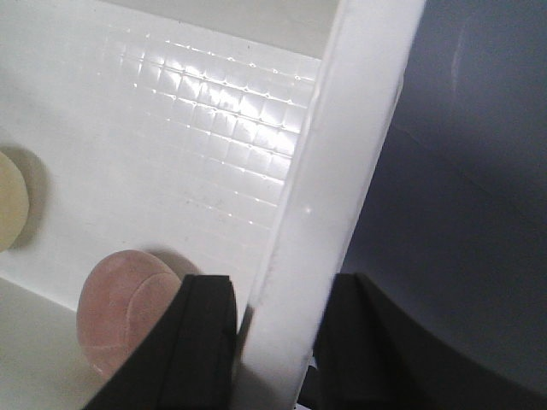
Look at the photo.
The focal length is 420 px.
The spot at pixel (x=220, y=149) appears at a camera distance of 13 inches.
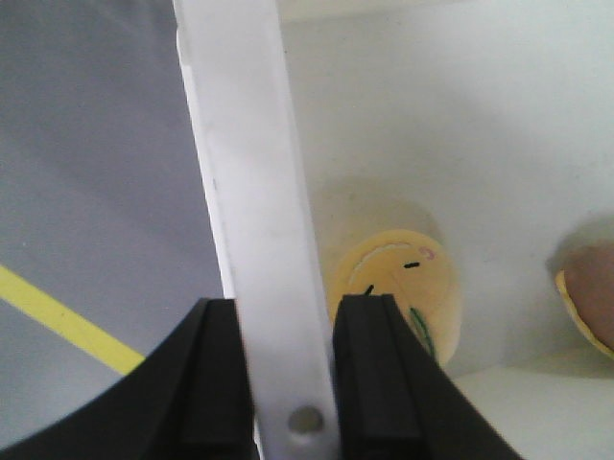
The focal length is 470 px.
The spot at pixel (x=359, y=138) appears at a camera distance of 12 inches.
